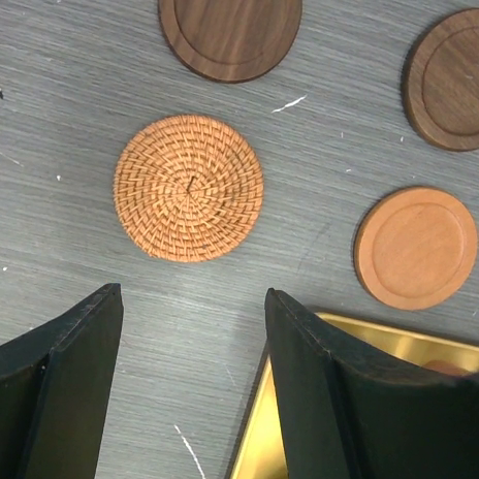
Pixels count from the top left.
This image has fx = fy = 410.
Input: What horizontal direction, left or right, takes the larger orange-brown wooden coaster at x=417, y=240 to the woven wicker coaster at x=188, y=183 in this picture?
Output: left
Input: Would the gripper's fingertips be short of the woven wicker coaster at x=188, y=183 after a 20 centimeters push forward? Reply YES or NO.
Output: NO
